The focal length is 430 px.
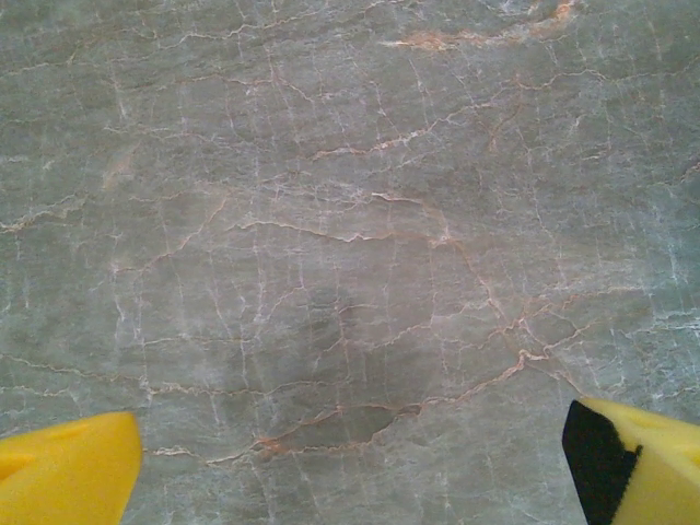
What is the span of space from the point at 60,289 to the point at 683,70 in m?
0.33

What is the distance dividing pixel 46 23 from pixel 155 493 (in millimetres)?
228

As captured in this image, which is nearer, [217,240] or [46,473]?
[46,473]

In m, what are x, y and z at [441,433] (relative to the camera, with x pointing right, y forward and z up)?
(0.044, 0.195, -0.077)

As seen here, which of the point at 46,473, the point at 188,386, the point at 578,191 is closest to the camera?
the point at 46,473

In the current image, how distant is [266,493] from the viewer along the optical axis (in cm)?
18.8

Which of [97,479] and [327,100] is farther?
[327,100]

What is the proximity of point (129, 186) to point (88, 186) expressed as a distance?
19mm

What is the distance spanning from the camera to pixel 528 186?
211mm

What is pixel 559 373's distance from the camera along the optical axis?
0.20 meters

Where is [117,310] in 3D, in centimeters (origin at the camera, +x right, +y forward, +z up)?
(-10.3, 19.4, -2.1)

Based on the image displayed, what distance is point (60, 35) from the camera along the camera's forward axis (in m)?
0.21

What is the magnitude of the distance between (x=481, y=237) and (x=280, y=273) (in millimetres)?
97

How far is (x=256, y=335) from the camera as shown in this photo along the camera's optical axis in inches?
7.72

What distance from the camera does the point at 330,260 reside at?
0.20 m

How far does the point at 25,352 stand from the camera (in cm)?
19.0

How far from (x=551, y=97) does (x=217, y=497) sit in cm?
24.9

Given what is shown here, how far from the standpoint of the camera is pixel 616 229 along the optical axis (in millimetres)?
211

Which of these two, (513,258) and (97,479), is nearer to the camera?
(97,479)

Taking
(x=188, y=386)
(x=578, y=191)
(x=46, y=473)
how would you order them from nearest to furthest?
(x=46, y=473), (x=188, y=386), (x=578, y=191)

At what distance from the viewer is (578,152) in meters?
0.21

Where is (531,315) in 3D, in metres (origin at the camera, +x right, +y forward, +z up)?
(0.089, 0.204, -0.025)

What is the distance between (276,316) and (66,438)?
0.406ft
